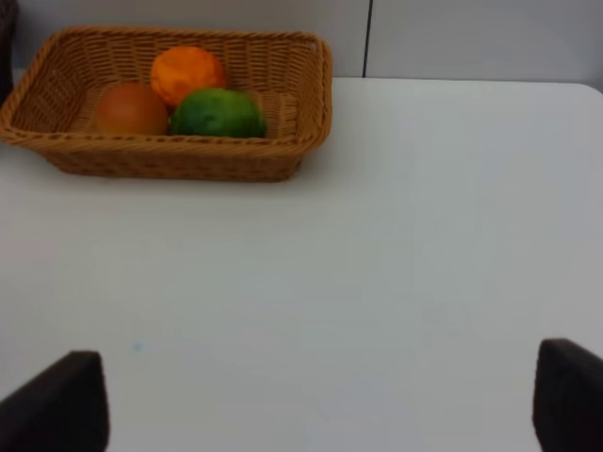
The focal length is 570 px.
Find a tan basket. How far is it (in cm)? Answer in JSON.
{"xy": [171, 154], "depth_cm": 49.5}
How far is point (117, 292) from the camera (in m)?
0.467
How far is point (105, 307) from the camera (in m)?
0.457
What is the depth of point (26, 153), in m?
0.580
